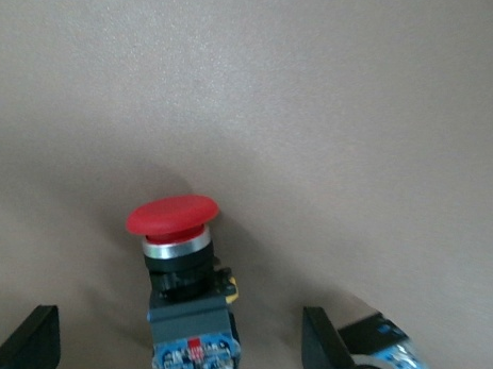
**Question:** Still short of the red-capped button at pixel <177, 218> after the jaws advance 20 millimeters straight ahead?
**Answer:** No.

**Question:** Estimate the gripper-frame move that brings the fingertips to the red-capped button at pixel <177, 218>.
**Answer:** Left by 2 millimeters, then up by 38 millimeters, then forward by 8 millimeters.

